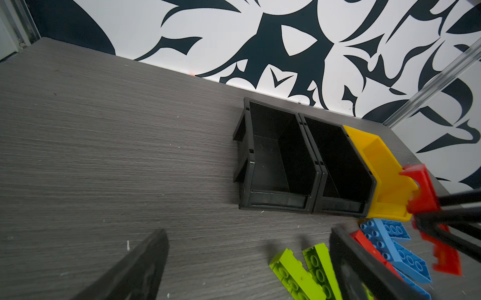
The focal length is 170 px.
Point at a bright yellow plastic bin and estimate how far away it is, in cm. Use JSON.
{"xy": [396, 186], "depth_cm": 36.3}
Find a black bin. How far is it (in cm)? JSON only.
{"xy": [279, 175], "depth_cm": 33.6}
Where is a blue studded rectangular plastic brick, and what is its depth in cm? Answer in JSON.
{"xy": [398, 233], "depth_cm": 31.4}
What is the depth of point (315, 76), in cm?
55.9
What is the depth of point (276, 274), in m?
0.225
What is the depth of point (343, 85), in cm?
59.8
